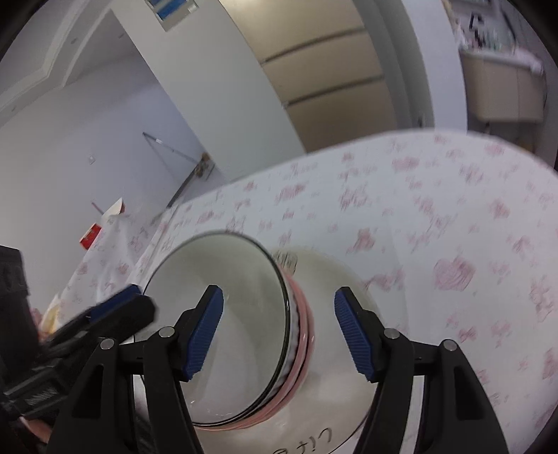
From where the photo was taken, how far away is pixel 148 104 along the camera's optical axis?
2410 millimetres

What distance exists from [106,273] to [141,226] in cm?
16.4

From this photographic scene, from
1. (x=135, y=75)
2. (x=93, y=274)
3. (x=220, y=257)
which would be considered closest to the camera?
(x=220, y=257)

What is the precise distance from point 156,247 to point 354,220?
1.435 feet

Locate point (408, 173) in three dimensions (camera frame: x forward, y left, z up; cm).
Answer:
(27.4, -19.1, 8.0)

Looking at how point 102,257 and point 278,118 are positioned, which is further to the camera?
point 278,118

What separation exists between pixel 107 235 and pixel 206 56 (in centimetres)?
145.1

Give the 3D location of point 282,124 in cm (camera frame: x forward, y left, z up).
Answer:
(151.1, -2.9, 77.5)

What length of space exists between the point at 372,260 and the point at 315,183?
0.589ft

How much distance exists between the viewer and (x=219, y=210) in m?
0.434

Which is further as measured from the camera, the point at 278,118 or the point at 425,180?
the point at 278,118

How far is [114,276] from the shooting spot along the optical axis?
388 mm

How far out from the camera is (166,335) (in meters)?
0.067

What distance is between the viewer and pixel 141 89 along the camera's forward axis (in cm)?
226.4

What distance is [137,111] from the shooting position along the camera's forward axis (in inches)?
88.97

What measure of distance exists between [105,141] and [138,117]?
0.668m

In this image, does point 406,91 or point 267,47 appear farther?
point 406,91

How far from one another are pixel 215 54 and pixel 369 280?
5.489 feet

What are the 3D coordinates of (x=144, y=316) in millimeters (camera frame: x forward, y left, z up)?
(101, 78, -51)

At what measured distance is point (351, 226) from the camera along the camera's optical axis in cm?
25.7

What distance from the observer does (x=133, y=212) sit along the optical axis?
50.5 cm

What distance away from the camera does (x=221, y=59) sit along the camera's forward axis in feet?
3.821

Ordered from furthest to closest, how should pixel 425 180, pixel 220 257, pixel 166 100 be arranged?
pixel 166 100
pixel 425 180
pixel 220 257
